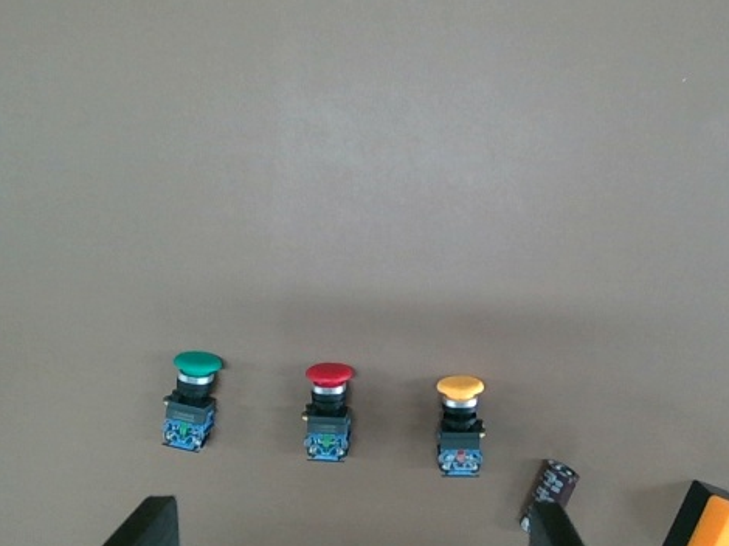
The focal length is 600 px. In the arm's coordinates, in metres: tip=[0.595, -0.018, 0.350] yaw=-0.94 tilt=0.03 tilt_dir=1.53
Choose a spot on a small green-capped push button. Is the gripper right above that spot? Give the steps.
Small green-capped push button: at (194, 363)
Spot straight below the gripper: (392, 327)
Gap right in the picture ≈ -0.163 m
Gap up in the picture ≈ -0.025 m
Picture right, in the arm's axes = (cos(yaw), sin(yaw)) = (cos(-0.94), sin(-0.94)) = (0.590, -0.808)
Picture up, in the arm's axes = (-sin(yaw), cos(yaw)) = (0.808, 0.590)
Move = gap right × picture right + gap up × picture up = -0.163 × (0.590, -0.808) + (-0.025) × (0.808, 0.590) = (-0.116, 0.117) m
Target = tip + move = (0.595, -0.018) + (-0.116, 0.117) = (0.479, 0.099) m
Length of the move = √((-0.116)² + 0.117²) = 0.165 m
Lined up (within 0.02 m)? 0.165 ≥ 0.02, so no
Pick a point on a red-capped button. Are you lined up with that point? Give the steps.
Red-capped button: at (328, 373)
Spot straight below the gripper: (392, 327)
Gap right in the picture ≈ -0.053 m
Gap up in the picture ≈ -0.034 m
Picture right, in the arm's axes = (cos(yaw), sin(yaw)) = (cos(-0.94), sin(-0.94)) = (0.590, -0.808)
Picture up, in the arm's axes = (-sin(yaw), cos(yaw)) = (0.808, 0.590)
Move = gap right × picture right + gap up × picture up = -0.053 × (0.590, -0.808) + (-0.034) × (0.808, 0.590) = (-0.059, 0.023) m
Target = tip + move = (0.595, -0.018) + (-0.059, 0.023) = (0.536, 0.005) m
Length of the move = √((-0.059)² + 0.023²) = 0.063 m
Lined up (within 0.02 m)? 0.063 ≥ 0.02, so no
